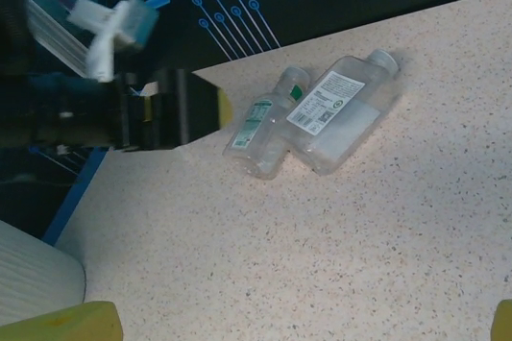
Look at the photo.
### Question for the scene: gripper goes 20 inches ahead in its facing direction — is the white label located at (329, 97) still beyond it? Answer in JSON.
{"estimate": false}

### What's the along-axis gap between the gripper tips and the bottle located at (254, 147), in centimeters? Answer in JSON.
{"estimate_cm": 35.9}

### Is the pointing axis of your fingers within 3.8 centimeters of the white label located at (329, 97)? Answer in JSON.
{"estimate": false}

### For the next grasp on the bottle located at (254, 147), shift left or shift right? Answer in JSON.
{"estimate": "left"}

